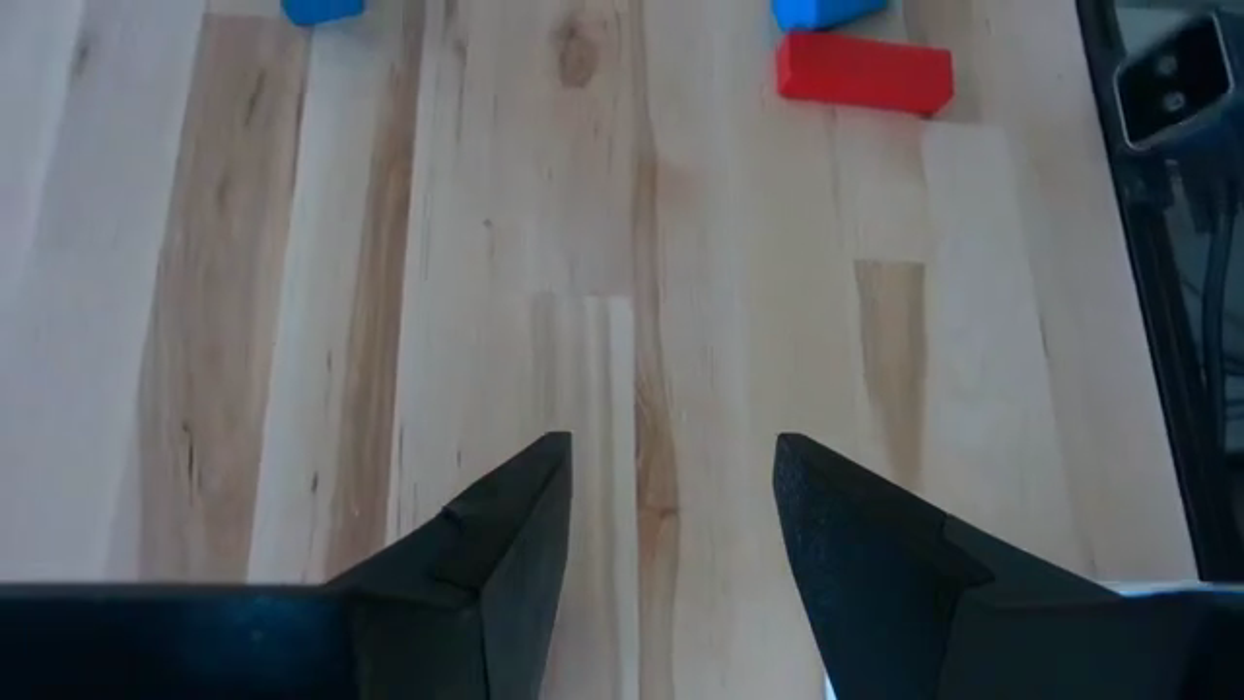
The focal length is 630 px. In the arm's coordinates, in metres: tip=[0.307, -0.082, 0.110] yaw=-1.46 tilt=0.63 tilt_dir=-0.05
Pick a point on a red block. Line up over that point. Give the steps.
Red block: at (840, 69)
Spot straight below the gripper: (615, 500)
Offset right in the image ≈ 0.097 m
Offset up in the image ≈ 0.182 m
Image right, in the arm's axes = (cos(yaw), sin(yaw)) = (cos(-1.46), sin(-1.46)) = (0.111, -0.994)
Image up, in the arm's axes = (-sin(yaw), cos(yaw)) = (0.994, 0.111)
Move = offset right * image right + offset up * image up = 0.097 * (0.111, -0.994) + 0.182 * (0.994, 0.111) = (0.192, -0.076) m
Goal = tip + move = (0.307, -0.082) + (0.192, -0.076) = (0.499, -0.158) m
Distance to move = sqrt(0.192^2 + (-0.076)^2) = 0.206 m
Lined up already (within 0.02 m)? 0.206 >= 0.02, so no
